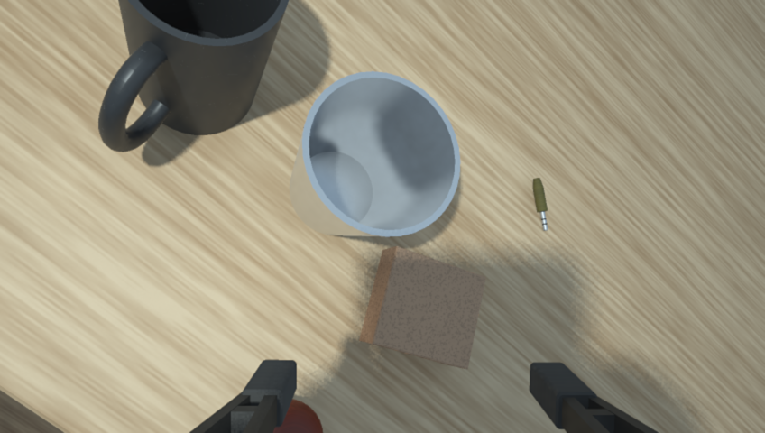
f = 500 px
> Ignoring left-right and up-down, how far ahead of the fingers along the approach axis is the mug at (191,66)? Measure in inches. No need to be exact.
3 in
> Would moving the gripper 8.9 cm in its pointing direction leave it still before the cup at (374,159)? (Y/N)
Y
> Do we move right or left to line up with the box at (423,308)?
Right
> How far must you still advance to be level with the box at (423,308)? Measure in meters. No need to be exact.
0.16 m
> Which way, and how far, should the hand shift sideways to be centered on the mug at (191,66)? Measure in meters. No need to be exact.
Left by 0.08 m
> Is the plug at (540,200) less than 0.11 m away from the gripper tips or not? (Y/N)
N
